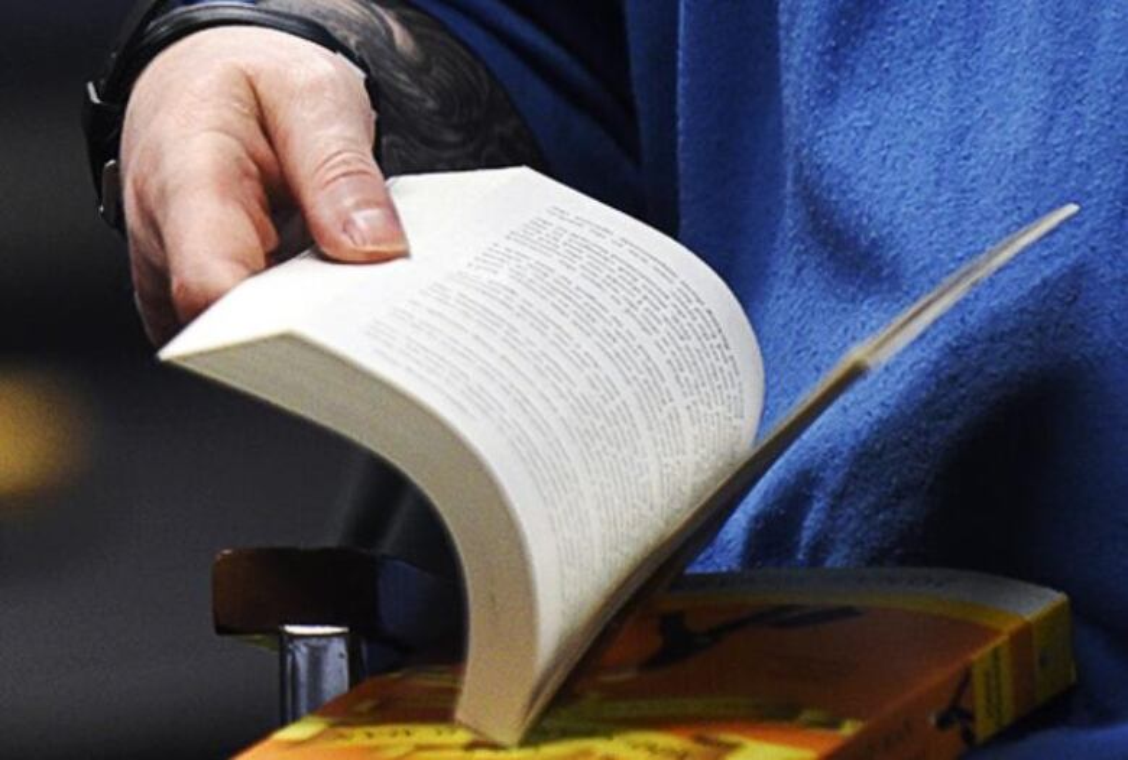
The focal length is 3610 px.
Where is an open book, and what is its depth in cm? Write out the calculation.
Pixel: (531, 400)
Endpoints: (198, 321), (770, 458)
Apparent size = √((770 - 198)² + (458 - 321)²) = 588 px
Real size ≈ 16.5 cm
Distance from the camera = focal length · real size / apparent size = 3610 · 16.5 / 588 = 101.3 cm
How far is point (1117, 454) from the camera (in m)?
1.13
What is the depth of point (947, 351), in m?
1.17
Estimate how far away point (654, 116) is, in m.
1.42
